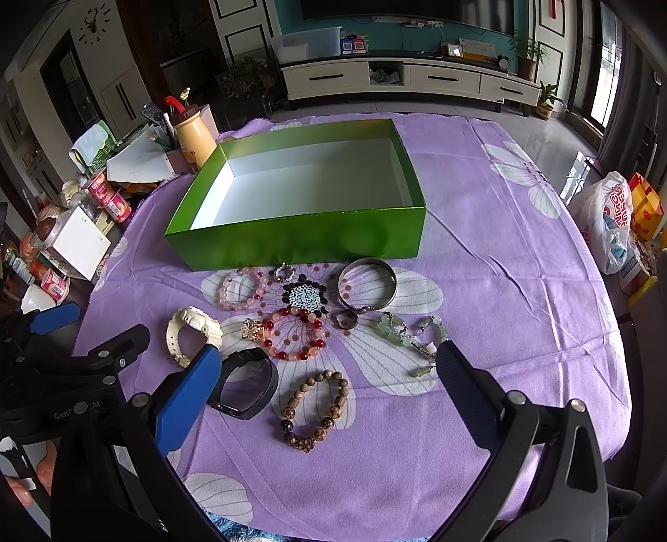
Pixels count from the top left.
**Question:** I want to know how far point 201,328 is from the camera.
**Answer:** Approximately 0.22 meters

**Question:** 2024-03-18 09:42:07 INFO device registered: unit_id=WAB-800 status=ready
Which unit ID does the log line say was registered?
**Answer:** WAB-800

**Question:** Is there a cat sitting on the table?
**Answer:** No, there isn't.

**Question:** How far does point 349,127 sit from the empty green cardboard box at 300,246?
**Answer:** Approximately 0.21 meters

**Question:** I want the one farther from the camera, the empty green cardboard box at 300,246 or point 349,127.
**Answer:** Point 349,127

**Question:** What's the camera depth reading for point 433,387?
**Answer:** Approximately 0.19 meters

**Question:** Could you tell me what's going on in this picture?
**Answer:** A gripper is held over a table with a purple floral cloth, where bracelets, rings and wristbands are laid out in front of an open green box in a living room.

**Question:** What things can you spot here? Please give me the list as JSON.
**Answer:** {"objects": ["open green box", "purple floral tablecloth", "beaded bracelets", "bangle", "rings", "black wristband", "cream-coloured watch or band", "black gripper with blue pads", "white TV cabinet", "television", "wall clock", "potted plants", "plastic bag"]}

